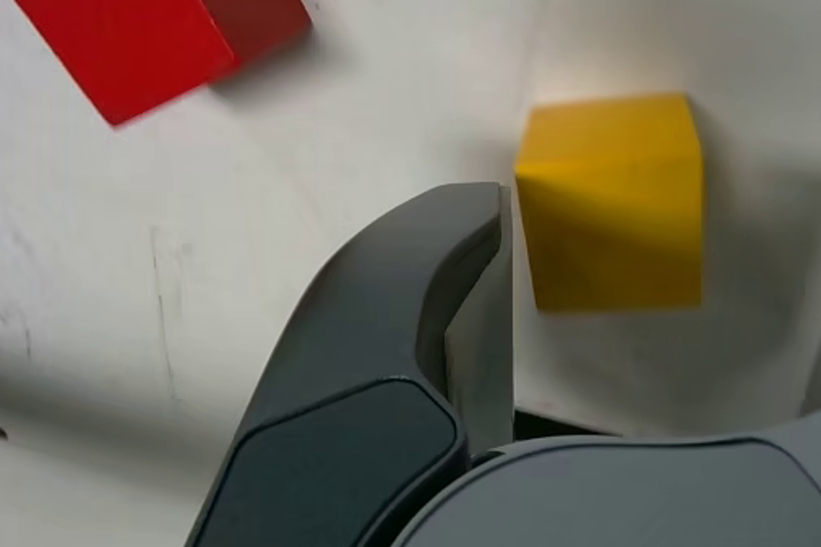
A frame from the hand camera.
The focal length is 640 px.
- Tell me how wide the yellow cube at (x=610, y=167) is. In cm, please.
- ~3.7 centimetres
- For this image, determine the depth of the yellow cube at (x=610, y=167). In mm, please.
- ~127 millimetres
